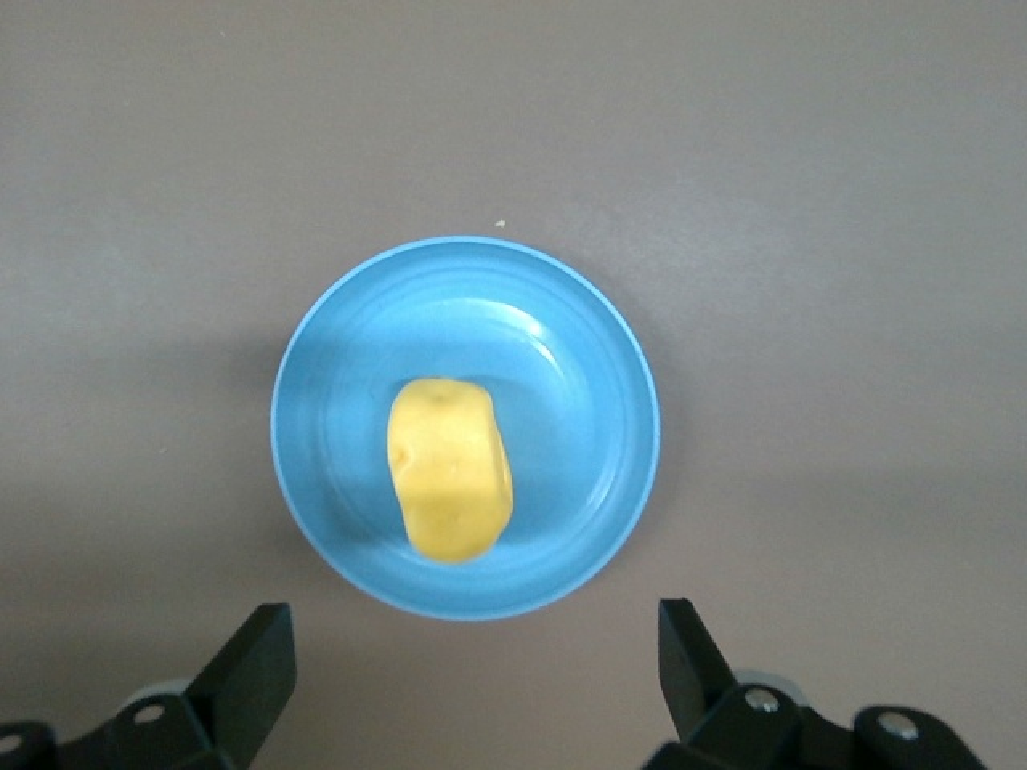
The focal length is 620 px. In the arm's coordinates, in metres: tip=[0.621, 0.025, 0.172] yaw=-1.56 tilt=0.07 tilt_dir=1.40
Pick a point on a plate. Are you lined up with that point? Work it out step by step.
Plate: at (612, 369)
Spot straight below the gripper: (512, 478)
Error right in the image: about 0.051 m
Error up in the image: about 0.052 m
Image right, in the arm's axes = (cos(yaw), sin(yaw)) = (cos(-1.56), sin(-1.56)) = (0.011, -1.000)
Image up, in the arm's axes = (-sin(yaw), cos(yaw)) = (1.000, 0.011)
Move = error right * image right + error up * image up = 0.051 * (0.011, -1.000) + 0.052 * (1.000, 0.011) = (0.053, -0.050) m
Goal = tip + move = (0.621, 0.025) + (0.053, -0.050) = (0.674, -0.025) m
Distance to move = sqrt(0.053^2 + (-0.050)^2) = 0.073 m
Lined up (within 0.02 m)? 0.073 >= 0.02, so no
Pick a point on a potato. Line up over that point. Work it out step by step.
Potato: at (450, 470)
Spot straight below the gripper: (512, 478)
Error right in the image: about -0.027 m
Error up in the image: about 0.009 m
Image right, in the arm's axes = (cos(yaw), sin(yaw)) = (cos(-1.56), sin(-1.56)) = (0.011, -1.000)
Image up, in the arm's axes = (-sin(yaw), cos(yaw)) = (1.000, 0.011)
Move = error right * image right + error up * image up = -0.027 * (0.011, -1.000) + 0.009 * (1.000, 0.011) = (0.009, 0.027) m
Goal = tip + move = (0.621, 0.025) + (0.009, 0.027) = (0.630, 0.052) m
Distance to move = sqrt(0.009^2 + 0.027^2) = 0.028 m
Lined up before the move (within 0.02 m)? 0.028 >= 0.02, so no
